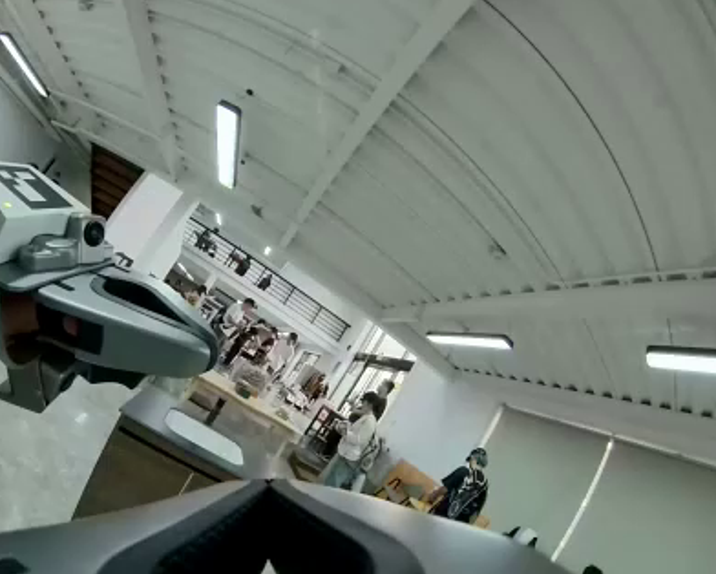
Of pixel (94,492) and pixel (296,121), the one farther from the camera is pixel (296,121).
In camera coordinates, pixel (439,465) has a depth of 3.93 meters.
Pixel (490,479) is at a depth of 3.33 meters.
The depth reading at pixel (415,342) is 4.61 meters.
